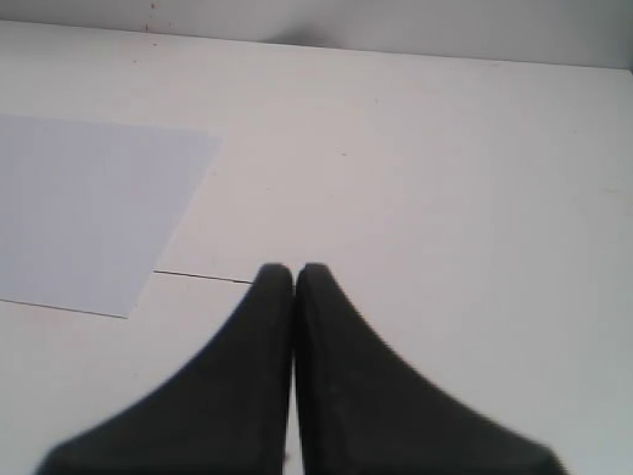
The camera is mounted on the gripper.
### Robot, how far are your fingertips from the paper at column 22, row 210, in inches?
~14.1 inches

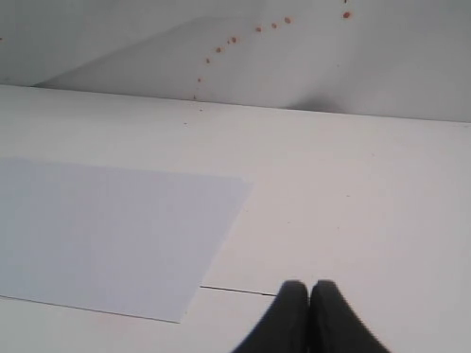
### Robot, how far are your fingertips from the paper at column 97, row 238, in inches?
~14.1 inches

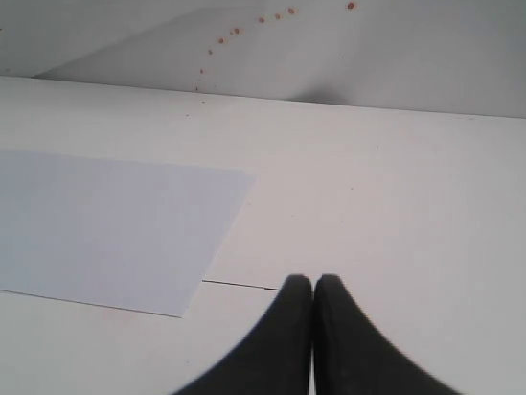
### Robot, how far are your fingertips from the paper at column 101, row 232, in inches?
~14.0 inches

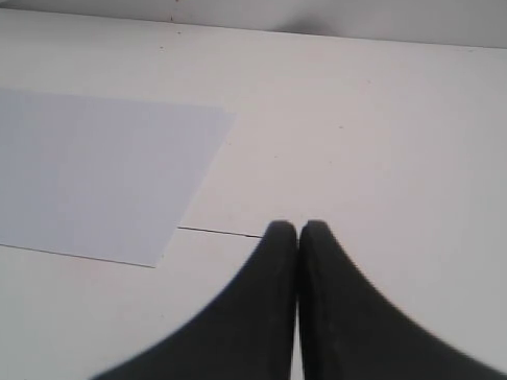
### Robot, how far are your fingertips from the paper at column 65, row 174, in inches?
~14.1 inches

